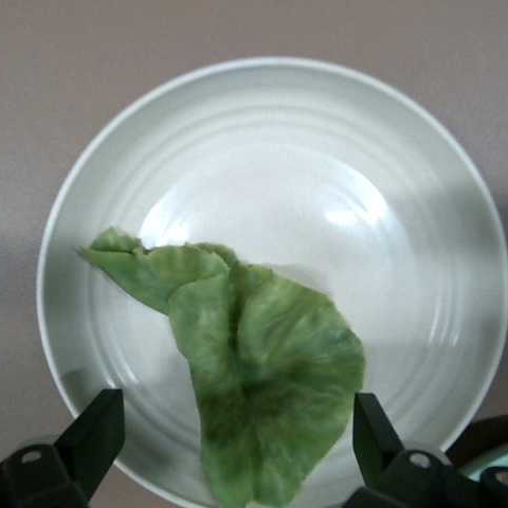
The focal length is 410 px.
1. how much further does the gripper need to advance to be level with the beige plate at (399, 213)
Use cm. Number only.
3.0
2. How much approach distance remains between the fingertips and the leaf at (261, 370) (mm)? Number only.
13
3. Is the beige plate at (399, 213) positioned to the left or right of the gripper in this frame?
right
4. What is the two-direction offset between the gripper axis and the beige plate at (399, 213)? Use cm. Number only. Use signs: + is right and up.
(7.2, 8.1)
